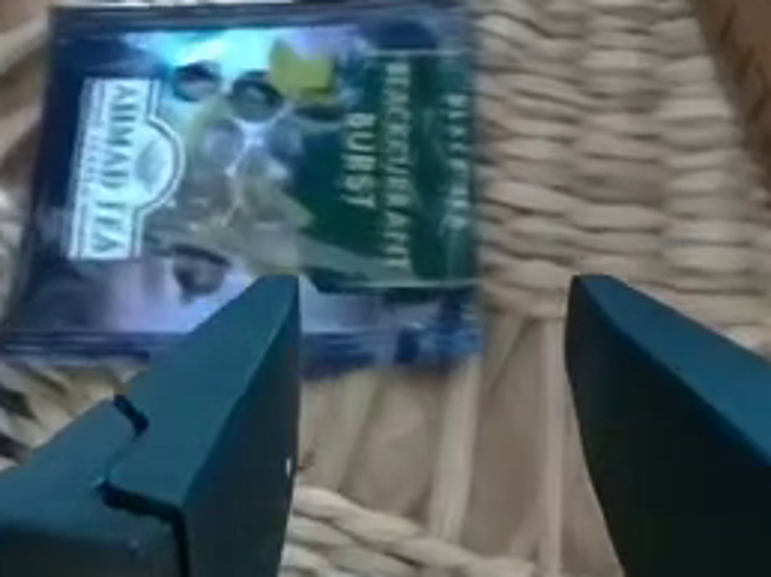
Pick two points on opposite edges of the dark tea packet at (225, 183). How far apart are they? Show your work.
Real span ≈ 7.3 cm
Endpoints: (35, 185), (478, 181)
Span in the image = sqrt((478 - 35)^2 + (185 - 181)^2) = 443 px
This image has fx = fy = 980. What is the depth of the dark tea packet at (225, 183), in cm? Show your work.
Depth = focal length * real span / span in the image = 980 * 7.3 / 443 = 16.1 cm
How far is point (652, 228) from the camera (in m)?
0.153
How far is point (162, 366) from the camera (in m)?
0.080
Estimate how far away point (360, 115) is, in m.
0.161
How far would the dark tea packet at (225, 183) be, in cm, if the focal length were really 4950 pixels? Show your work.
Depth = focal length * real span / span in the image = 4950 * 7.3 / 443 = 81.6 cm
